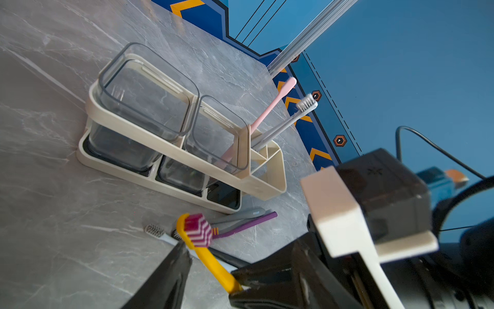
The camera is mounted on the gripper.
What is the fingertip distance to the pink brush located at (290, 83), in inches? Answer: 7.0in
